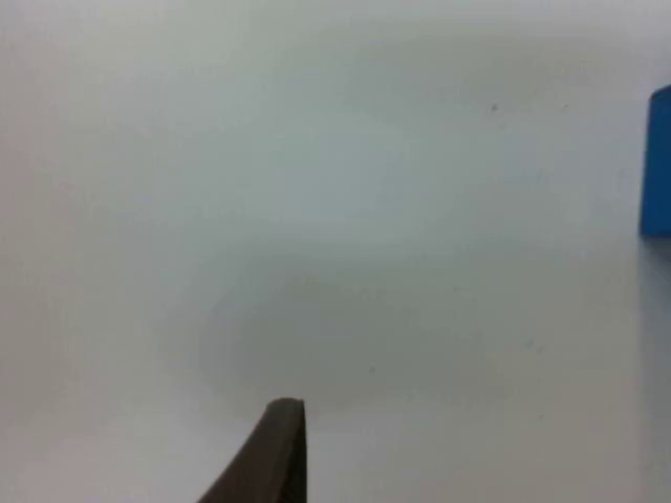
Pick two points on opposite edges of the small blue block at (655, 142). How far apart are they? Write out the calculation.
Actual size: about 5.1 cm
Opposite edges: (655, 92), (655, 236)
Size in pixels = 236 - 92 = 144 px
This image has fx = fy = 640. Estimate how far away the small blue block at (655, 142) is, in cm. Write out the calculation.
Depth = focal length * actual size / size in pixels = 640 * 5.1 / 144 = 22.7 cm
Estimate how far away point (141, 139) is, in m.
0.191
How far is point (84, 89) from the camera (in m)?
0.188
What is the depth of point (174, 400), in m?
0.193
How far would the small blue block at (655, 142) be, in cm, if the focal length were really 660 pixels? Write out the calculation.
Depth = focal length * actual size / size in pixels = 660 * 5.1 / 144 = 23.4 cm
